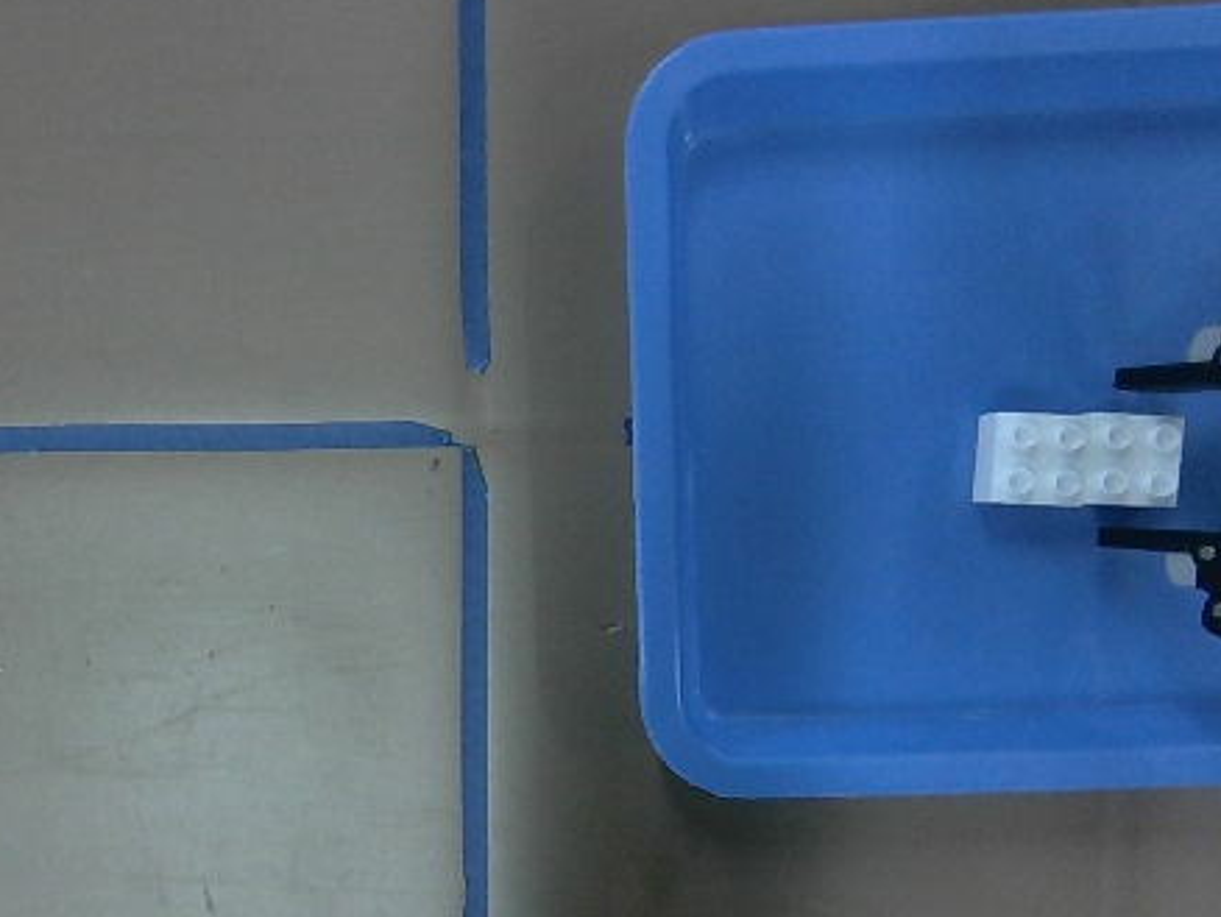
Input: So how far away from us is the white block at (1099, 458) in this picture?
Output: about 45.4 cm
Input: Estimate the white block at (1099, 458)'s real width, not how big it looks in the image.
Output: about 3.1 cm
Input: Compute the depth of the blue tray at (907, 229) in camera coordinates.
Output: about 46.8 cm
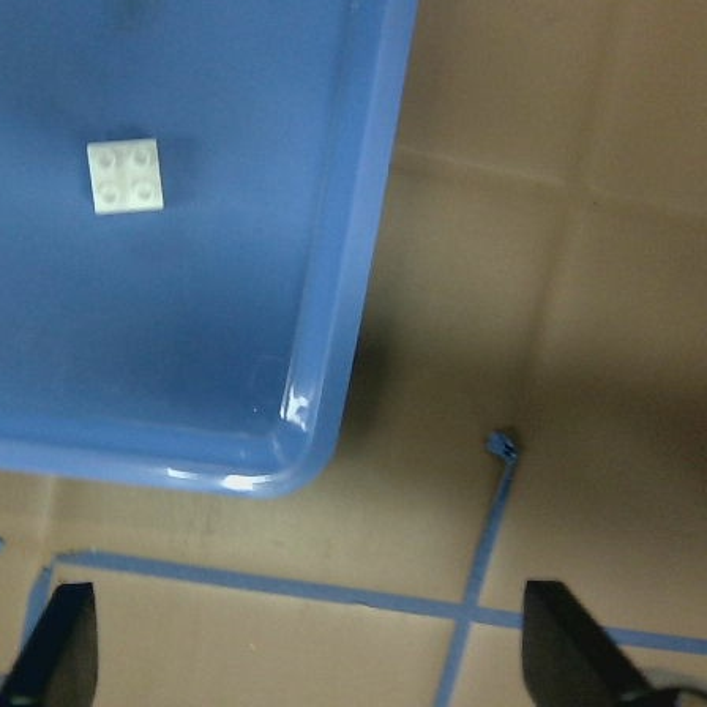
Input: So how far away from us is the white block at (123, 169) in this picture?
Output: about 34.1 cm
